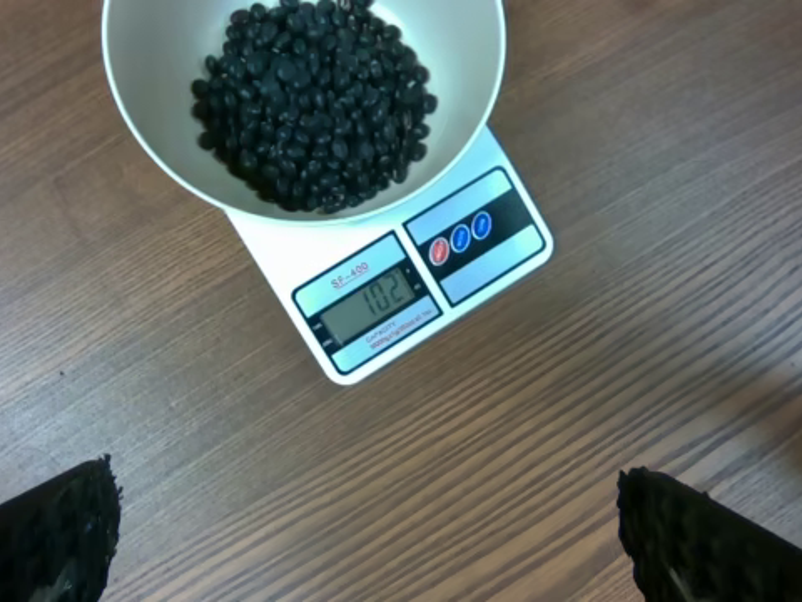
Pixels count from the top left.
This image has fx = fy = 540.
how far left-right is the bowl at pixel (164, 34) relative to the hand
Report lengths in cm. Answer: 10.2 centimetres left, approximately.
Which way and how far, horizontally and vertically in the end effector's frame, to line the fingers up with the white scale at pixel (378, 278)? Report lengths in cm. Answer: It's 0.2 centimetres left and 4.9 centimetres down.
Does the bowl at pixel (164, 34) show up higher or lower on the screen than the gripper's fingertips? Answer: The bowl at pixel (164, 34) is higher in the picture.
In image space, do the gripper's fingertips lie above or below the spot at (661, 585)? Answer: In the photo, the gripper's fingertips are above the spot at (661, 585).
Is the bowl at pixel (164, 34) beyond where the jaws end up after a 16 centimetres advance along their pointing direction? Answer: yep
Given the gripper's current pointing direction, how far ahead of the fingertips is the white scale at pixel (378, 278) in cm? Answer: About 20.8 centimetres along the axis.
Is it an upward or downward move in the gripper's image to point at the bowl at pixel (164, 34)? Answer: Up, as the camera sees it.
